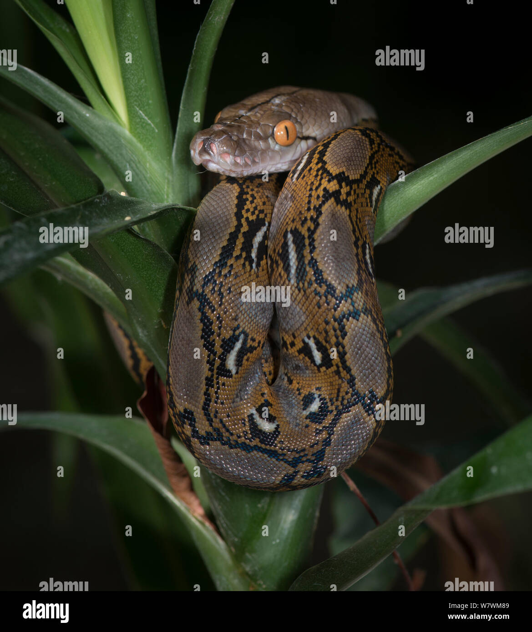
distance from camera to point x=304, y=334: 26.0 centimetres.
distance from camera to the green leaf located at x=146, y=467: 27.7 centimetres.
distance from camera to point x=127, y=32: 23.8 centimetres.
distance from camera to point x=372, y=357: 25.4 centimetres.
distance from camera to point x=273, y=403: 26.5 centimetres.
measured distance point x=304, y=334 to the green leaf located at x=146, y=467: 7.3 centimetres.
